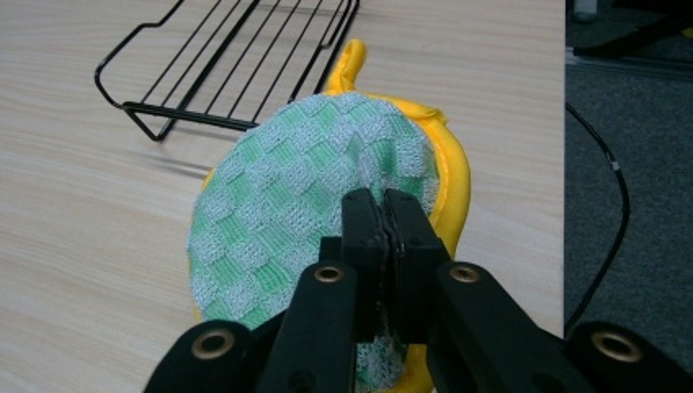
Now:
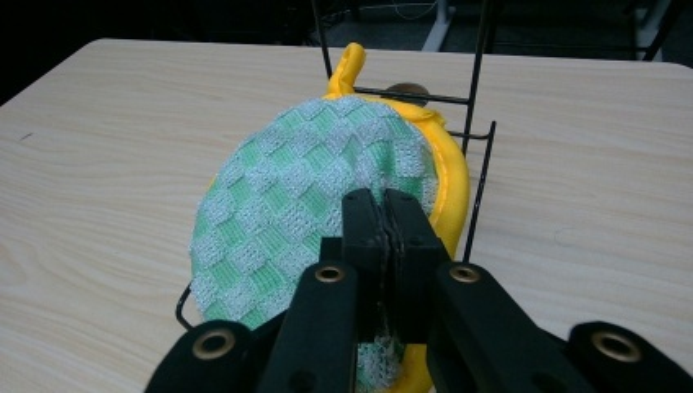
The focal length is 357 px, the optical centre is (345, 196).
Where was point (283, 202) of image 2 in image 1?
moved
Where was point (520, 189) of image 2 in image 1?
[402, 20]
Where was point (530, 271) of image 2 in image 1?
[397, 72]
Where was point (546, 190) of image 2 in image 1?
[422, 20]
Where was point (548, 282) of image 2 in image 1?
[409, 78]
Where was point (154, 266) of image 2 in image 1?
[85, 90]
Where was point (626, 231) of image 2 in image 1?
[475, 44]
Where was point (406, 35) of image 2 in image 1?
out of view
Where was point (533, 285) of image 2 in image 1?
[398, 81]
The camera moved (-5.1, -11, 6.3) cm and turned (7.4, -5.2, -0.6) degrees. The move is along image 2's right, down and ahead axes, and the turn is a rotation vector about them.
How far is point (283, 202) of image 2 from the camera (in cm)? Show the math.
Match in image 1: it moved, so can't triangulate
Depth: about 12.5 cm
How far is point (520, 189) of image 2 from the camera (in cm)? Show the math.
Match in image 1: (402, 20)
Lens distortion: small
Corrected for the turn = (402, 20) rotated by (-7.4, 5.2, 0.6) degrees = (433, 72)
Shift in y = 72 - 189 = -117 px
Pixels from centre = 72 - 196 = -124 px
Depth = (focal length * move down - pixels from centre * move ahead) / shift = (357 * (-11) - (-124) * 6.3) / (-117) = (-3927 - (-781.2)) / (-117) = -3145.8 / (-117) = 26.9 cm
